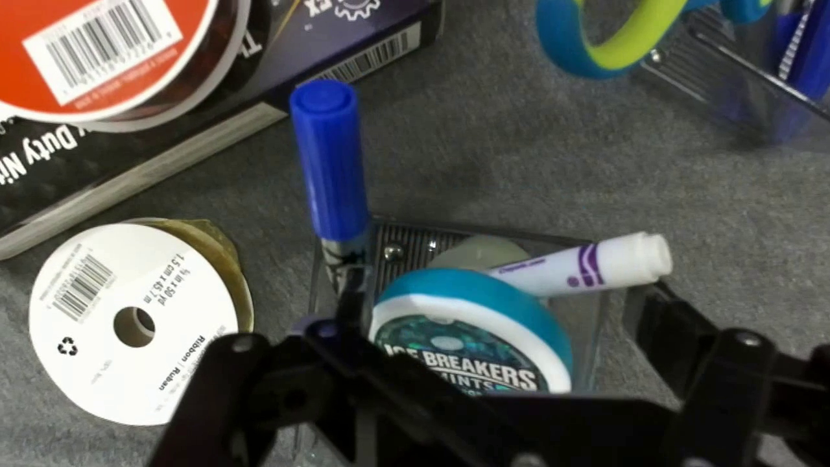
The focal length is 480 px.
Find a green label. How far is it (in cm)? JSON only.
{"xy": [454, 344], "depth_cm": 15.3}
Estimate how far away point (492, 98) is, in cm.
22.4
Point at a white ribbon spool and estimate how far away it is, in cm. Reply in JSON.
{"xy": [97, 324], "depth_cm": 22.5}
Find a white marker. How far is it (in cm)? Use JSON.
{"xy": [570, 268], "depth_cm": 14.6}
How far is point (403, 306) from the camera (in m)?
0.152
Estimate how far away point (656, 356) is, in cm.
14.1
